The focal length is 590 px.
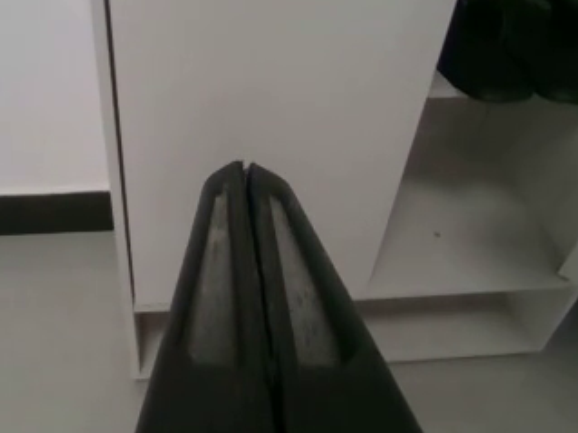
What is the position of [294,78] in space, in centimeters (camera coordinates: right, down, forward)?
(0.3, -11.5, 50.0)

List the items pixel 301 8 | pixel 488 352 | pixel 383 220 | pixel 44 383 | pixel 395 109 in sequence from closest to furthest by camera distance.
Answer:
pixel 301 8 < pixel 395 109 < pixel 383 220 < pixel 44 383 < pixel 488 352

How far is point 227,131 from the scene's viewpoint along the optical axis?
0.519m

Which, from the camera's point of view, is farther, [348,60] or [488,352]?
[488,352]

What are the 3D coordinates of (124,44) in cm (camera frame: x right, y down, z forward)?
(-12.5, -13.2, 44.0)

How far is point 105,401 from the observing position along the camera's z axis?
2.452 ft

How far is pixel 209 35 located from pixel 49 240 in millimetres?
590

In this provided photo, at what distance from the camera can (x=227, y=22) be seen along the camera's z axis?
1.485 ft

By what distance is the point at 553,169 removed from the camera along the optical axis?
2.709ft

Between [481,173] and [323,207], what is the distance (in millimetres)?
399

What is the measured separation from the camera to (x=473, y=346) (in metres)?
0.870

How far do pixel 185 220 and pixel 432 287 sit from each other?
335 millimetres

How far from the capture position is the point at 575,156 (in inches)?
30.87

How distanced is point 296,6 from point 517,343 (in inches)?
24.69

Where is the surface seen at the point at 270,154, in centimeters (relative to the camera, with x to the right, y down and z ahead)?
(-1.8, -5.6, 54.6)

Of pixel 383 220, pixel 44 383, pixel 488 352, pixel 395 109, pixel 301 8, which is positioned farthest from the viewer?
pixel 488 352

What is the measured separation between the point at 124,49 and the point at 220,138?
0.119m

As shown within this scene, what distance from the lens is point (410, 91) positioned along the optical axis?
0.538m

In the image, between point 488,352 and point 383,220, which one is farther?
point 488,352

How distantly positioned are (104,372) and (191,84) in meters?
0.465

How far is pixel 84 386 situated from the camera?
756 millimetres

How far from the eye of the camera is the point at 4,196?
0.862 metres

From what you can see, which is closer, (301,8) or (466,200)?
(301,8)
